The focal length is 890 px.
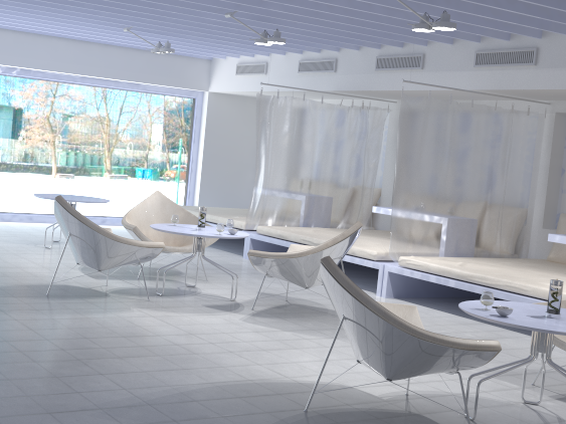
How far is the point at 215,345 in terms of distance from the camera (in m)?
5.54

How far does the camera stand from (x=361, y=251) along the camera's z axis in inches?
335

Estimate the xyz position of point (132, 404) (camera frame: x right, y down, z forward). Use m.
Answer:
(-0.70, 0.90, 4.12)

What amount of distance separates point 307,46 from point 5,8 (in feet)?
11.1

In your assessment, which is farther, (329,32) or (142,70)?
(142,70)

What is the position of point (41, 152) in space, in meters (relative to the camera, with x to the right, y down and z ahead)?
(-3.64, -0.90, 13.19)

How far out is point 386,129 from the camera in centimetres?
1153

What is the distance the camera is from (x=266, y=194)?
10.1m

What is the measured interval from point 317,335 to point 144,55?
273 inches

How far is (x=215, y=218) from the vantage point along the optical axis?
10617mm

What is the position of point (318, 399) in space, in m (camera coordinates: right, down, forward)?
(0.17, 0.95, 4.58)

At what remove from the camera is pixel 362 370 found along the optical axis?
533cm

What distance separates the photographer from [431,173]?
27.8ft

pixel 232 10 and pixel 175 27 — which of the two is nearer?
pixel 232 10

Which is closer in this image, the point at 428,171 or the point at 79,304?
the point at 79,304

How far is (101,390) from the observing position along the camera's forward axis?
14.0ft

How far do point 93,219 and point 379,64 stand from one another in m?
4.57

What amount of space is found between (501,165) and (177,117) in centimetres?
678

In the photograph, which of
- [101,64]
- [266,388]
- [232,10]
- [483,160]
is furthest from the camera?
[101,64]

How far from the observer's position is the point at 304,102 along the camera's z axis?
1030cm

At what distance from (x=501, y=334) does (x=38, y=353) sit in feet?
12.2

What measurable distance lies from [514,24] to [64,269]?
178 inches

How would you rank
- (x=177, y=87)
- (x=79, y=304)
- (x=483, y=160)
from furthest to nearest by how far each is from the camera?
(x=177, y=87)
(x=483, y=160)
(x=79, y=304)
